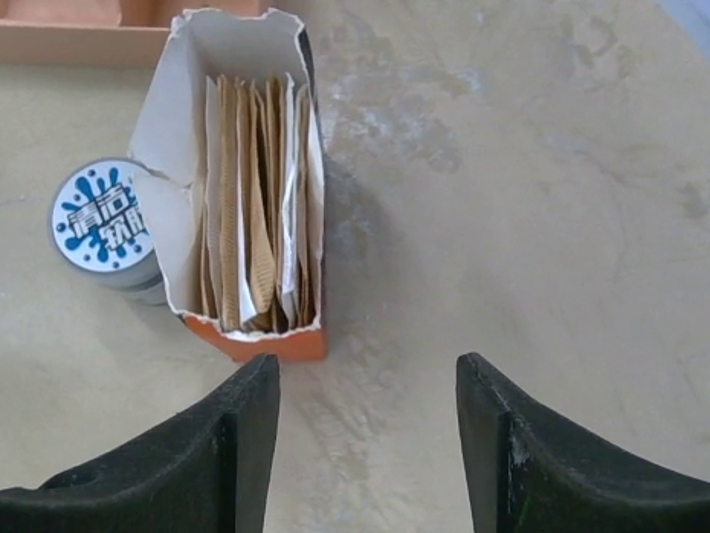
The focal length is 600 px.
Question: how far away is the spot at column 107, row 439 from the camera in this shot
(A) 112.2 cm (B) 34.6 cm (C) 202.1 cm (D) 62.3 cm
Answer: B

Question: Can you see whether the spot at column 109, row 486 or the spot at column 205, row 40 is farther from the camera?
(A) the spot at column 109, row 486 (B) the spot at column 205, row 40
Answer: B

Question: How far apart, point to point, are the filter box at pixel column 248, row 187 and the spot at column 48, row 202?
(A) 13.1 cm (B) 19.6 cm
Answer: B

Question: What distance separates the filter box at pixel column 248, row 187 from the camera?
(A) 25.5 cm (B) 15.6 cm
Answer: A

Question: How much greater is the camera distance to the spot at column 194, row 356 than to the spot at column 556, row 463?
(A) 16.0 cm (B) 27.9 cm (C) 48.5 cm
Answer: B

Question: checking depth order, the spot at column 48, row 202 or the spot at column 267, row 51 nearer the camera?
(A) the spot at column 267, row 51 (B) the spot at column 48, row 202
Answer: A

